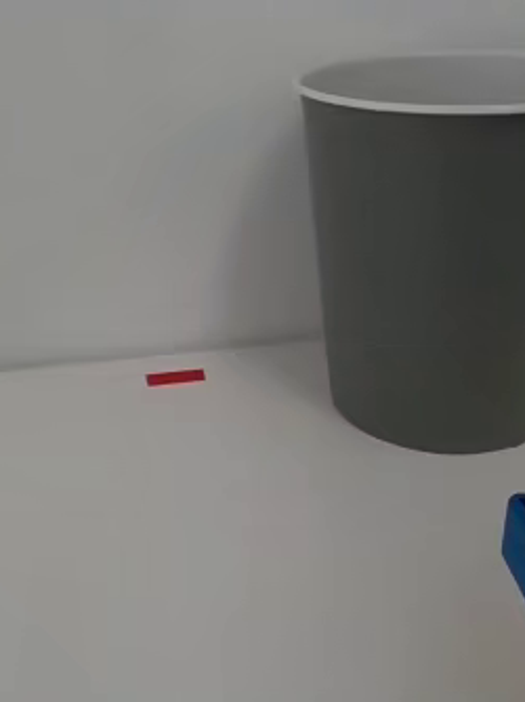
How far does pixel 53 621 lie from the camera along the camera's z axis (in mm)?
414

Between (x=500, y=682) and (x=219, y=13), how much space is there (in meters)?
0.443

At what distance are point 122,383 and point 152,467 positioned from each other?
0.375 feet

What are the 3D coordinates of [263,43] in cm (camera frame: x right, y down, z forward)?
(0.1, -22.1, 57.9)

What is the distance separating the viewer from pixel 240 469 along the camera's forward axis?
1.753ft

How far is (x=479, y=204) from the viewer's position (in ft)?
1.476

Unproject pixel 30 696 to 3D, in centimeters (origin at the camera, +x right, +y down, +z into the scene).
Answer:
(-10.4, 15.4, 37.3)

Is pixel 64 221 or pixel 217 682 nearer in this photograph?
pixel 217 682

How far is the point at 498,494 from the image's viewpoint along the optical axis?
0.508 m

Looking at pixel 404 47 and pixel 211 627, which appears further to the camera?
pixel 404 47

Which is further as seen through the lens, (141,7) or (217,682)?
(141,7)

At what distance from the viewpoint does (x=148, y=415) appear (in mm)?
593

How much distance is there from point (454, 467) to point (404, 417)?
44 millimetres

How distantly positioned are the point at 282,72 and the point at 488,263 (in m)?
0.225

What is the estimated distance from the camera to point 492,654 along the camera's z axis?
1.295 ft

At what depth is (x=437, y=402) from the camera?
53.0cm

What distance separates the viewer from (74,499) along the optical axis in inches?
19.97

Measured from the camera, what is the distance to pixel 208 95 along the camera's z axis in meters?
0.588

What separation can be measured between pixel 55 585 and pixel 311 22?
412 millimetres

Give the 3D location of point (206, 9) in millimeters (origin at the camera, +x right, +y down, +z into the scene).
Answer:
(-39, -239, 559)

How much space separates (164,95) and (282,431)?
0.253 m
